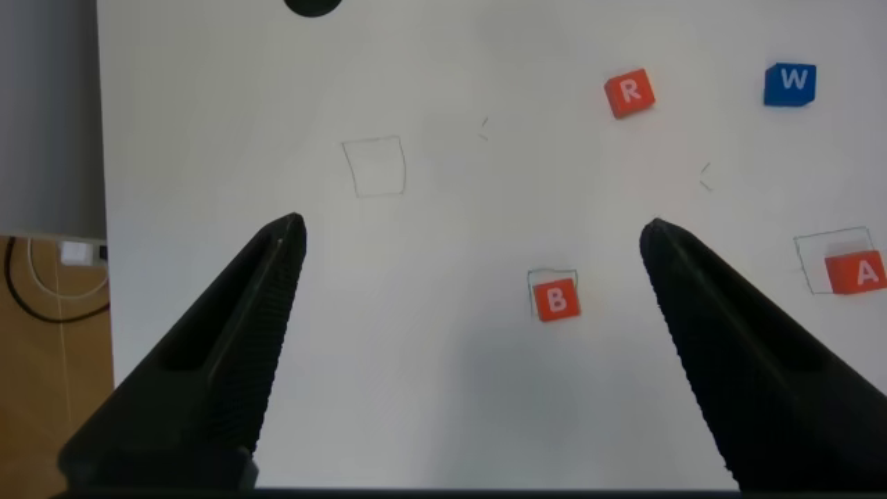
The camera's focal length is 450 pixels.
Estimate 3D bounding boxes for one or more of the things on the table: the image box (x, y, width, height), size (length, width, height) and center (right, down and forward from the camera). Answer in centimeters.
blue letter block: [764, 62, 52, 45]; [3.4, 3.1, 1.6]; [27.5, -12.9, 35.9] cm
red letter block: [604, 69, 52, 50]; [3.3, 3.1, 1.8]; [14.8, -12.3, 36.2] cm

